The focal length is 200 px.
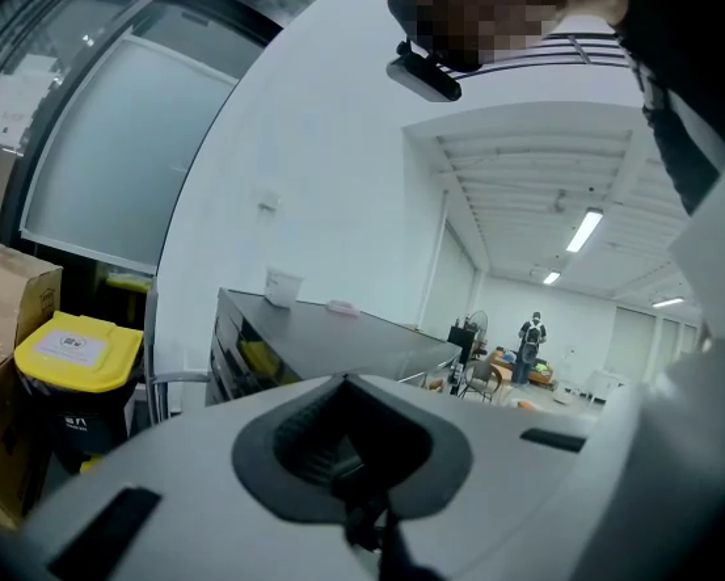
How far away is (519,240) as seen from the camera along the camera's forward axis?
3067 millimetres

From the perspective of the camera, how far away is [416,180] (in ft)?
5.278

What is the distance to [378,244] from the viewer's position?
138.9cm

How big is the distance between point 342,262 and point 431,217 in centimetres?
133.9

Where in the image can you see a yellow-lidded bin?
[79, 353]

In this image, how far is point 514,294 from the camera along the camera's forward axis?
15.744 feet

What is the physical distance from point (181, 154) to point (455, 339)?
3437 millimetres

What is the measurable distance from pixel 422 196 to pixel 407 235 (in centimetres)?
47.4

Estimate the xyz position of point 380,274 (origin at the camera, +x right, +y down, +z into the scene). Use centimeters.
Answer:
(13.9, -11.8, 149.1)

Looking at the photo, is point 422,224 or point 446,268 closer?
point 422,224

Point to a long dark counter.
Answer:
(315,327)

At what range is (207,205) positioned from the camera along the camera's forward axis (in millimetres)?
579

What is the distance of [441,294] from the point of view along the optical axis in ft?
10.190

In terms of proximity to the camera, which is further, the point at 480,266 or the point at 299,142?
the point at 480,266

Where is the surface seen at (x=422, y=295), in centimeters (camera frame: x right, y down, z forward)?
(67.0, 6.1, 217.9)

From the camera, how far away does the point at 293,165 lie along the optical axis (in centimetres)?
79.3

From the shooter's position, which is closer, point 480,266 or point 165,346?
point 165,346

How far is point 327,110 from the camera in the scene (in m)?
0.824

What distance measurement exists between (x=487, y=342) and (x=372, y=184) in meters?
5.554
